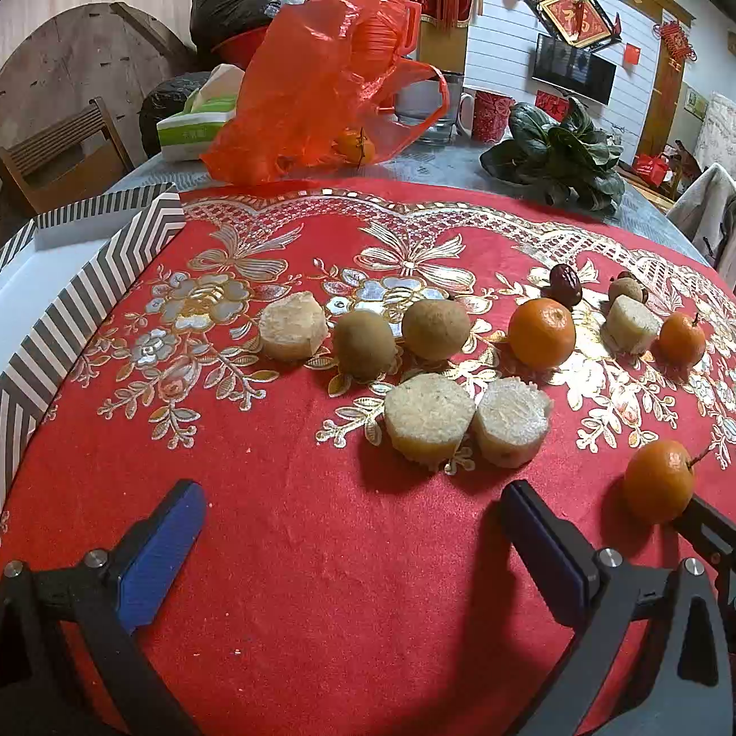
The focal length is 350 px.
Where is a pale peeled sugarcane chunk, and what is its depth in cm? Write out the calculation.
Position in the image: (429, 412)
Edges: (385, 397), (463, 436)
Apparent span = sqrt((463 - 385)^2 + (436 - 397)^2) = 87 px
Physical span ≈ 2.9 cm
Distance = focal length * physical span / apparent span = 350 * 2.9 / 87 = 11.7 cm
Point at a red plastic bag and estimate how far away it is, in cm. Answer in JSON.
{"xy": [313, 93], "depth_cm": 19.5}
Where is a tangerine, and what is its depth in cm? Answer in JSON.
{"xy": [540, 330], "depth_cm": 12.8}
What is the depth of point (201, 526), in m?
0.10
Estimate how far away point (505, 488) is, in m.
0.10
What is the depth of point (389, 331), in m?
0.14
